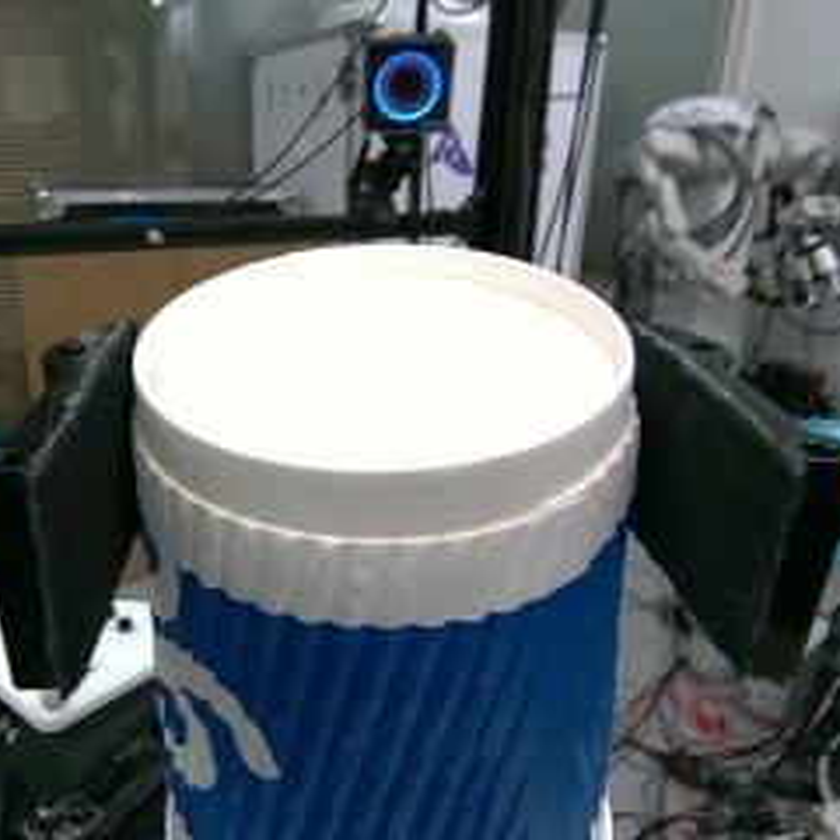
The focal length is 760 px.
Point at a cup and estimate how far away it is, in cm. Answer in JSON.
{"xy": [390, 579], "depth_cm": 7.9}
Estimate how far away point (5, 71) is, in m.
1.906
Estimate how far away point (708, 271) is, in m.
2.584
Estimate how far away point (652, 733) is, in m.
1.600
